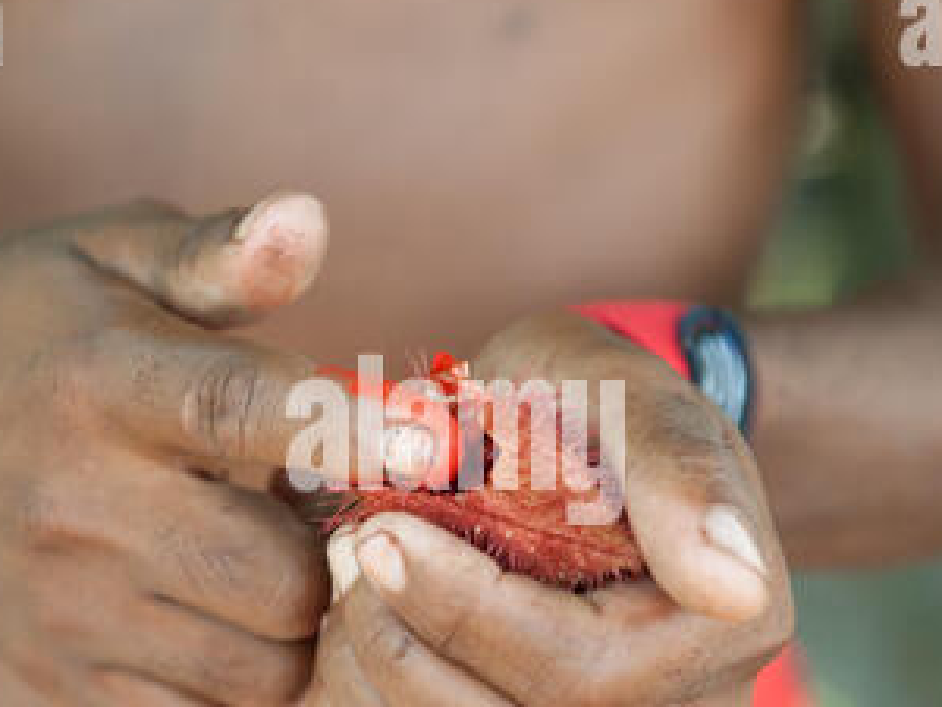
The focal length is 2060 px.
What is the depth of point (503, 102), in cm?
55.5
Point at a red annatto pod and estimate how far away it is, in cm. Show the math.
Location: (513, 485)
Endpoints: (324, 372), (642, 560)
Size in the image = sqrt((642 - 324)^2 + (560 - 372)^2) = 369 px
Physical size ≈ 7.8 cm
Depth = focal length * physical size / size in the image = 2060 * 7.8 / 369 = 43.5 cm
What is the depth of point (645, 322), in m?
0.506
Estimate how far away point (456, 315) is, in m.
0.569
